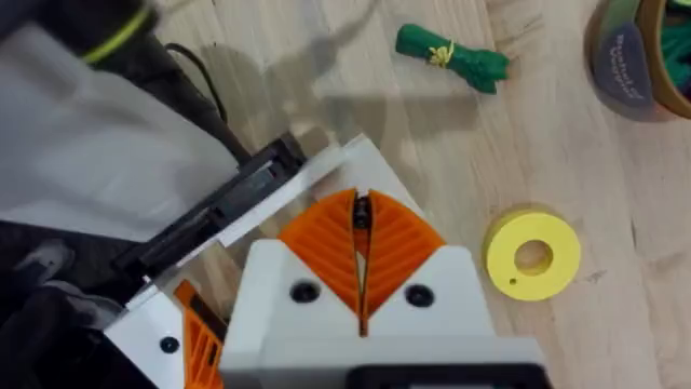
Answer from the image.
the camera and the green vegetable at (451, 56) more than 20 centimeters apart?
yes
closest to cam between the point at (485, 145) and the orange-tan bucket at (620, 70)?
the orange-tan bucket at (620, 70)
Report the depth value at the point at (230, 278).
39.6 centimeters
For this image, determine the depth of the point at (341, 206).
17.6 centimeters
